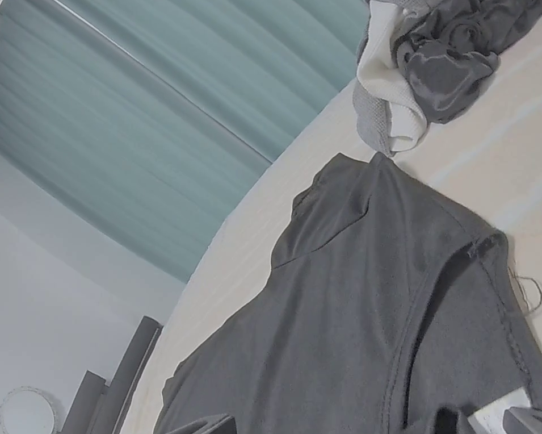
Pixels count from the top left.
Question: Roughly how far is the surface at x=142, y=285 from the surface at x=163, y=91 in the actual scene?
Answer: Roughly 166.8 cm

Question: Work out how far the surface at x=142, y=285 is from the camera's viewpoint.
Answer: Roughly 264.7 cm

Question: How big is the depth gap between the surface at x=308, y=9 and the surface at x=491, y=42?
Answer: Roughly 109.0 cm

